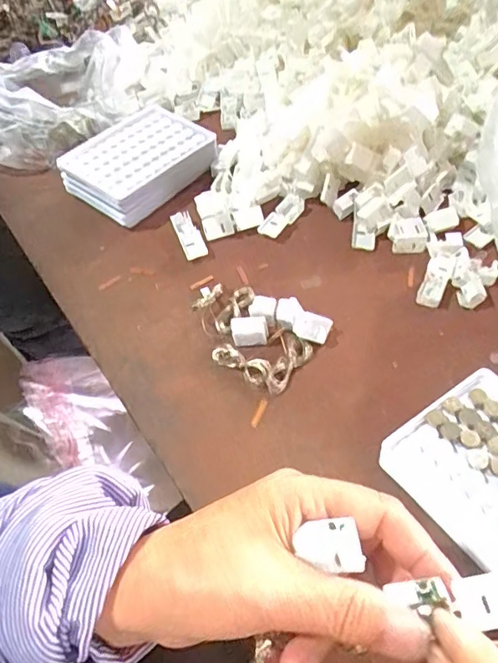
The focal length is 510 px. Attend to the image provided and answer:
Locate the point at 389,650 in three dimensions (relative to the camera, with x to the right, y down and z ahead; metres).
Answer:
(0.054, 0.123, 0.196)

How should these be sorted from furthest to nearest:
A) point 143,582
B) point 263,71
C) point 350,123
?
point 263,71
point 350,123
point 143,582

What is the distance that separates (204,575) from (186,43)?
0.612 meters

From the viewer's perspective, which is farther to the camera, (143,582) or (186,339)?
(186,339)

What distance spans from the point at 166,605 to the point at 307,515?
0.070 metres

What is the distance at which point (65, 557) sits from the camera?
0.224 metres

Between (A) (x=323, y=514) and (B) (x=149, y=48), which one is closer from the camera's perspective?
(A) (x=323, y=514)

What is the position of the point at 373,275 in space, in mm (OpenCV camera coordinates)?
(107, -49, 439)

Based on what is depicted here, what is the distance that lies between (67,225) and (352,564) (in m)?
0.399

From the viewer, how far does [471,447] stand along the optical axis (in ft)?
0.998

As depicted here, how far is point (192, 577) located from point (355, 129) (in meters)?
0.380

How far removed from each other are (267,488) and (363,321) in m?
0.210

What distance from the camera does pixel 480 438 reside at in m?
0.306

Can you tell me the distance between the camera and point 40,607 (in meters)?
0.211

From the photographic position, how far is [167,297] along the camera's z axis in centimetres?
43.2

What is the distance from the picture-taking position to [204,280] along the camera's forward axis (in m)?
0.440

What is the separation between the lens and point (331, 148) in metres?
0.440

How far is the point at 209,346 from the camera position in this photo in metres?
0.401

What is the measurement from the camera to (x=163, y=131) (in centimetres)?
52.9

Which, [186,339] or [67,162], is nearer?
[186,339]

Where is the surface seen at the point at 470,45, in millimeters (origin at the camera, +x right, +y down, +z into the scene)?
(221, -286, 509)

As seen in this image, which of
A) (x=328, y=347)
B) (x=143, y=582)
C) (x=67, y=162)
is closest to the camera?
(x=143, y=582)

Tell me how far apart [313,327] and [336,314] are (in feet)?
0.132
